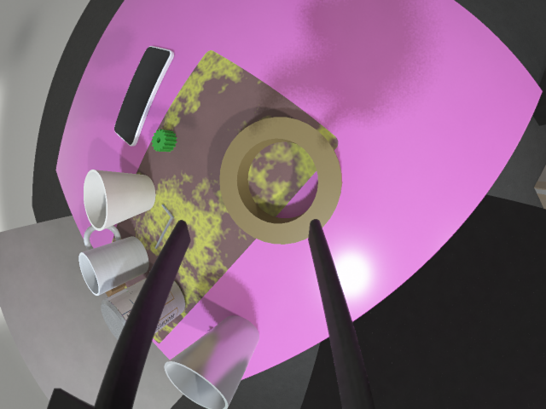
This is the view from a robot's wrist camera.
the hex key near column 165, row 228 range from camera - 27.8 cm
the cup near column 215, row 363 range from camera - 17.4 cm
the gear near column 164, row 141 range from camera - 23.8 cm
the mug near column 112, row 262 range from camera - 24.6 cm
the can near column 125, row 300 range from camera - 21.3 cm
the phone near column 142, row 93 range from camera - 25.9 cm
